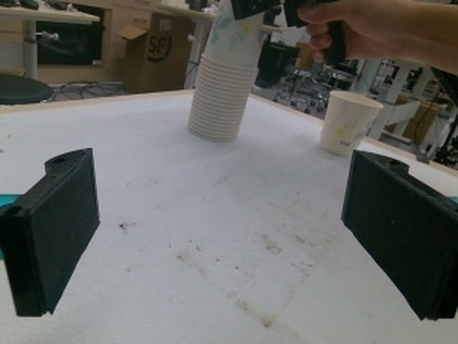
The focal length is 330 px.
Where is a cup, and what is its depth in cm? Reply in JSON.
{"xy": [353, 109], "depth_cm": 44.0}
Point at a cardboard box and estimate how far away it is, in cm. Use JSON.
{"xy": [157, 45], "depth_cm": 261.5}
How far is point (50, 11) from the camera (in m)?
1.44
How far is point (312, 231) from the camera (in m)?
0.29
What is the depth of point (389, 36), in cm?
33.2
